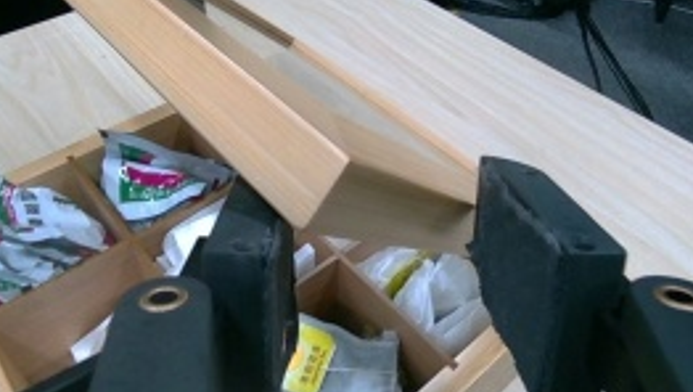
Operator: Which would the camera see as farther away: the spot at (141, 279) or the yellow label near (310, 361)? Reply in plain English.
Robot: The spot at (141, 279) is further away.
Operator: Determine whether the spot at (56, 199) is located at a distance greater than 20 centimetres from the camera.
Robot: yep
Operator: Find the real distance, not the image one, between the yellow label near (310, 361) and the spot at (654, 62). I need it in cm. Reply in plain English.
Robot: Roughly 171.1 centimetres in a straight line.
